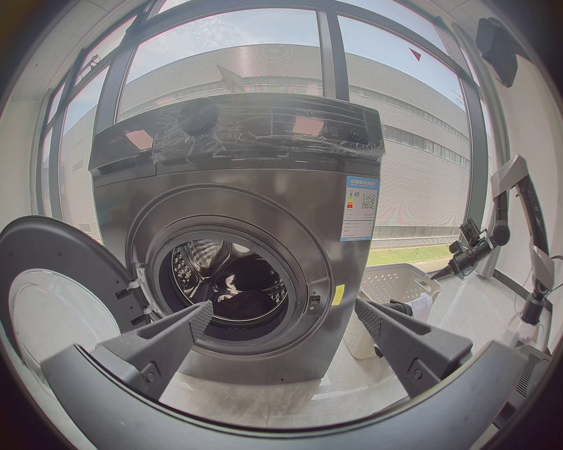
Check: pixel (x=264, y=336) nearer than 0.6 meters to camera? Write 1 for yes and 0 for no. 1
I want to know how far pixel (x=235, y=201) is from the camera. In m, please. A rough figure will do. The camera sees pixel (x=235, y=201) at a depth of 0.22 meters.
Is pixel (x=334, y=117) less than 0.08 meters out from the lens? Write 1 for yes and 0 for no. 0
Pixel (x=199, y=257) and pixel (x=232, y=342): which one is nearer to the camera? In the comparison between pixel (x=199, y=257) and pixel (x=232, y=342), the closer to the camera is pixel (x=232, y=342).
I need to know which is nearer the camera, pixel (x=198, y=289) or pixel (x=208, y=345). When pixel (x=198, y=289) and pixel (x=208, y=345) are compared by distance to the camera, the closer is pixel (x=208, y=345).
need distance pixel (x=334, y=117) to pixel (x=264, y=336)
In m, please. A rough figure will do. The Euclidean distance from pixel (x=334, y=117) to pixel (x=264, y=336) measures 0.45 meters.
